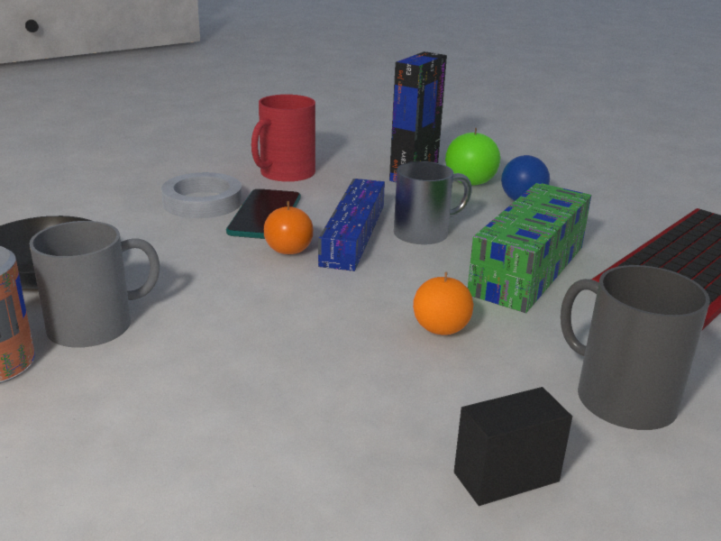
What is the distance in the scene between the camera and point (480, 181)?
113.5 centimetres

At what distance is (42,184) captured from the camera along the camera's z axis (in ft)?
3.646

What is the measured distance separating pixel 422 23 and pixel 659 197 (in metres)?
1.369

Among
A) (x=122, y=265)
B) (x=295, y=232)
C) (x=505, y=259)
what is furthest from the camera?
(x=295, y=232)

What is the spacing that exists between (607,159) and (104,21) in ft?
3.903

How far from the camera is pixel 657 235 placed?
38.77 inches

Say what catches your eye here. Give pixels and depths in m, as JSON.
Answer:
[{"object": "mug", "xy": [637, 343], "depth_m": 0.627}, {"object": "box", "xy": [417, 109], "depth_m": 1.095}]

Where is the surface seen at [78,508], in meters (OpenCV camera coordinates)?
(-0.206, 0.174, 0.564)

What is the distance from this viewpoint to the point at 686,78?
1802 millimetres

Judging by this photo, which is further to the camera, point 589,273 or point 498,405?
point 589,273

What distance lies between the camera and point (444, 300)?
75.5 cm

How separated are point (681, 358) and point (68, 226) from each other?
0.583 m

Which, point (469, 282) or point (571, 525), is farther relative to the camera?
point (469, 282)

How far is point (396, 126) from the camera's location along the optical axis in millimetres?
1121

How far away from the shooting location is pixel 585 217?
94.7 cm

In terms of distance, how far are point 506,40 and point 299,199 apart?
4.223 ft

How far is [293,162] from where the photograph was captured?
1137 millimetres

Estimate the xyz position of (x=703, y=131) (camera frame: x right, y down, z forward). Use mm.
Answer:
(641, -260, 1439)
